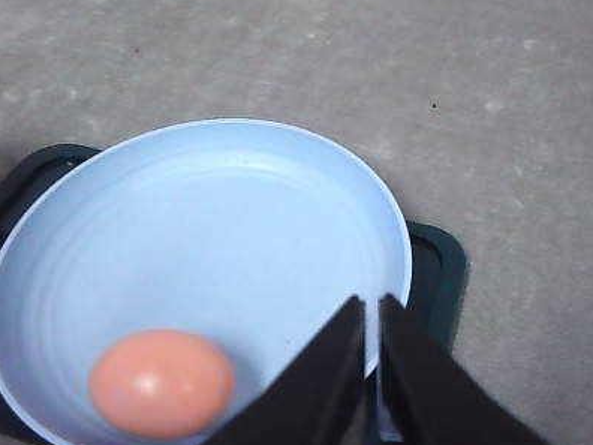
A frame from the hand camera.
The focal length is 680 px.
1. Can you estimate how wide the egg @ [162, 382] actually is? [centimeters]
I'd estimate 5.9 centimeters.
